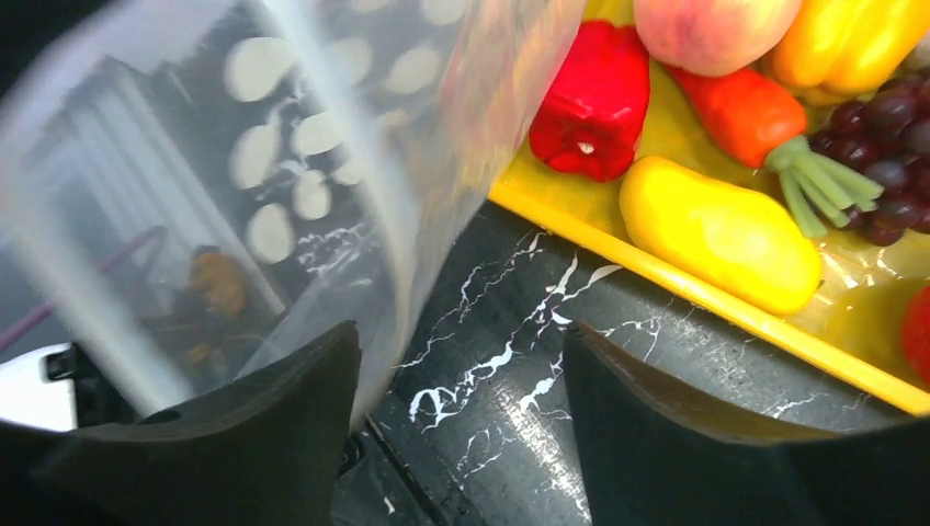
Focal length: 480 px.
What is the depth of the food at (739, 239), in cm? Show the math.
Actual size ~ 11.5 cm
Edges: (623, 183), (819, 278)
Size in pixels = sqrt((819 - 623)**2 + (278 - 183)**2) = 218 px
Depth = focal length * actual size / size in pixels = 480 * 11.5 / 218 = 25.3 cm
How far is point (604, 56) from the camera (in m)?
0.269
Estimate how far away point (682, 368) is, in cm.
30.4
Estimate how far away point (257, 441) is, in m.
0.073
